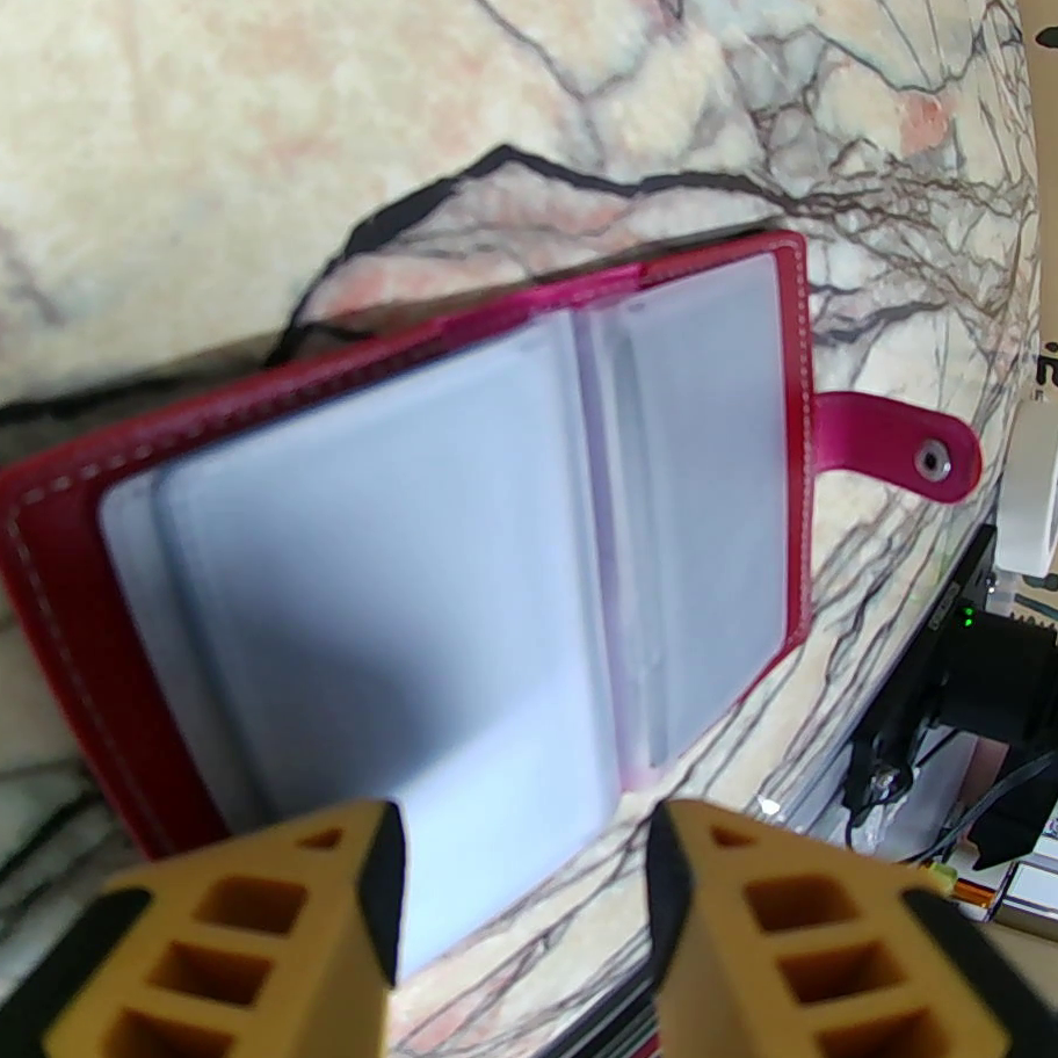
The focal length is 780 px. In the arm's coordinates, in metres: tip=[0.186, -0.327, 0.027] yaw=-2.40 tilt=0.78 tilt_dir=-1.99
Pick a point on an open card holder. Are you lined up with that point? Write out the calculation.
Open card holder: at (49, 596)
Where the gripper would land if lowered vertically: (429, 768)
Offset right in the picture ~ -0.045 m
Offset up in the picture ~ 0.036 m
Picture right, in the arm's axes = (cos(yaw), sin(yaw)) = (cos(-2.40), sin(-2.40)) = (-0.737, -0.675)
Picture up, in the arm's axes = (-sin(yaw), cos(yaw)) = (0.675, -0.737)
Move = offset right * picture right + offset up * picture up = -0.045 * (-0.737, -0.675) + 0.036 * (0.675, -0.737) = (0.057, 0.004) m
Target = tip + move = (0.186, -0.327) + (0.057, 0.004) = (0.243, -0.323) m
Length of the move = sqrt(0.057**2 + 0.004**2) = 0.057 m
Lined up (within 0.02 m)? 0.057 >= 0.02, so no
